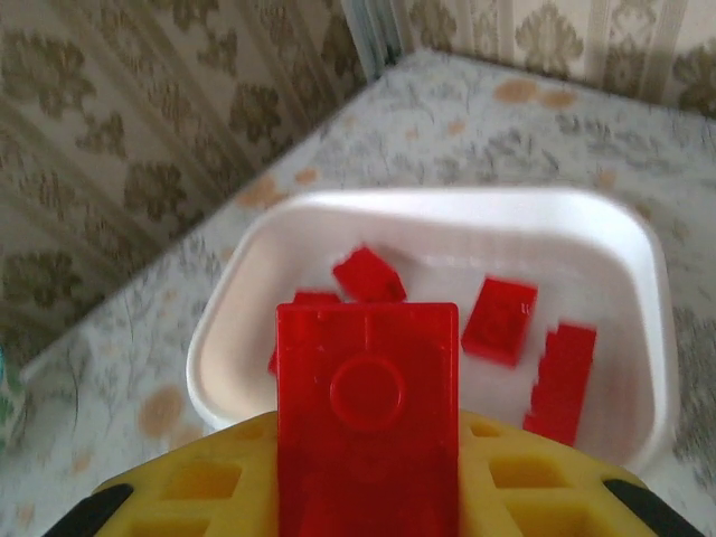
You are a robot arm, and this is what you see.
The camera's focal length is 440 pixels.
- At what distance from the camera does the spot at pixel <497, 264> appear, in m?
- About 0.29 meters.
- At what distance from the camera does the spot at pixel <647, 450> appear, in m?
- About 0.16 meters.
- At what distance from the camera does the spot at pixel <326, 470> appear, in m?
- About 0.07 meters.
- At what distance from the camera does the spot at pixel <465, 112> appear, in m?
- About 0.41 meters.
